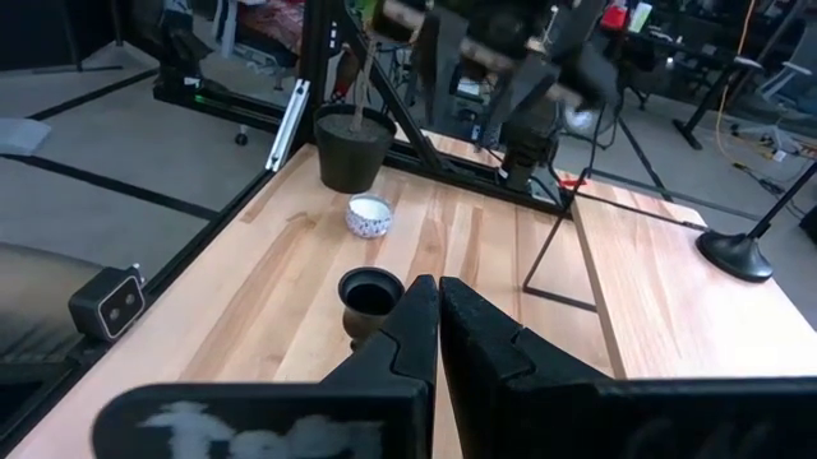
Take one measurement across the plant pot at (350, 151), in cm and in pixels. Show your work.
True size: about 9.8 cm
Edges: (318, 149), (388, 149)
Size in the image = 388 - 318 = 70 px
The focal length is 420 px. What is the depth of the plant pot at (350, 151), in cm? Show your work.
Depth = focal length * true size / size in the image = 420 * 9.8 / 70 = 58.8 cm
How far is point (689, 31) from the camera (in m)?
3.486
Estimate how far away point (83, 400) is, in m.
0.321
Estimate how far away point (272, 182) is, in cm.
60.2
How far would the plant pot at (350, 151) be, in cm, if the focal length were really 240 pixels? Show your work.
Depth = focal length * true size / size in the image = 240 * 9.8 / 70 = 33.6 cm
